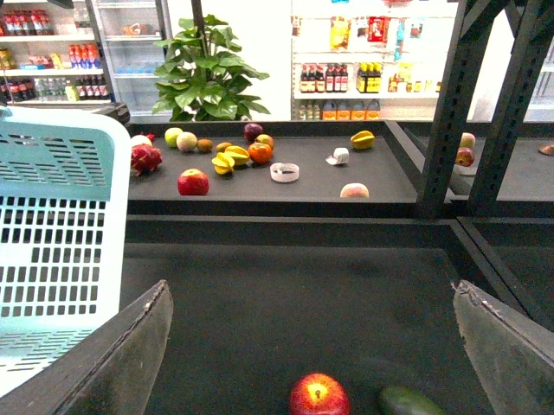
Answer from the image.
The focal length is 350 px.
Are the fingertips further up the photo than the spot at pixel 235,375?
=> Yes.
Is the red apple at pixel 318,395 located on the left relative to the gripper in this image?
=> no
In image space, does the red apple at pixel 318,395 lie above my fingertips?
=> No.
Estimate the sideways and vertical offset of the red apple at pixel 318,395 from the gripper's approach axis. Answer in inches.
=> The sideways and vertical offset from the gripper's axis to the red apple at pixel 318,395 is 1.7 inches to the right and 14.2 inches down.
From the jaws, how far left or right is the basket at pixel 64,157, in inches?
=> I need to move sideways to line up with the basket at pixel 64,157, and the move is 10.6 inches to the left.
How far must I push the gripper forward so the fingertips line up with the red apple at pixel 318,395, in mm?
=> The approach-axis offset between the TCP and the red apple at pixel 318,395 is 191 millimetres.
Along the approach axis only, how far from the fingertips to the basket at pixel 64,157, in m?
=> In the gripper's forward direction, the gap from the tips to the basket at pixel 64,157 measures 0.319 metres.
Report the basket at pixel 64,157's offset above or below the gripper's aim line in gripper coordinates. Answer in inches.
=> In the end effector's frame, the vertical correction needed to align with the basket at pixel 64,157 is 3.3 inches down.
